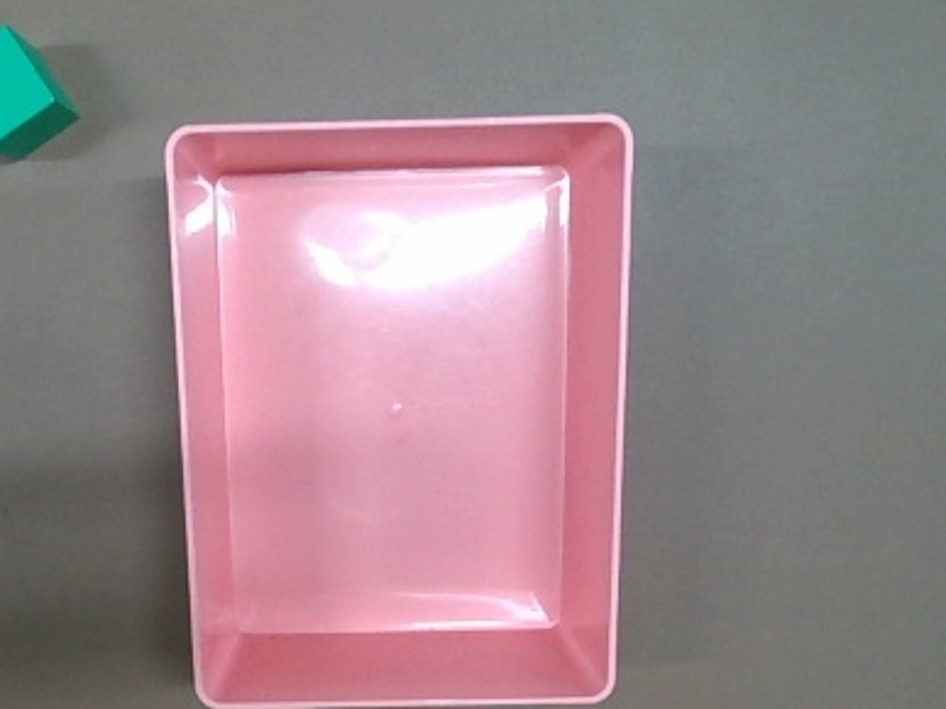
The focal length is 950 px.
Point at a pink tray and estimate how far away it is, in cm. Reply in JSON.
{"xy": [399, 292], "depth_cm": 59.5}
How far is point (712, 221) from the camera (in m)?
0.584
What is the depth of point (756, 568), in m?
0.627
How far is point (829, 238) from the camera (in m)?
0.584
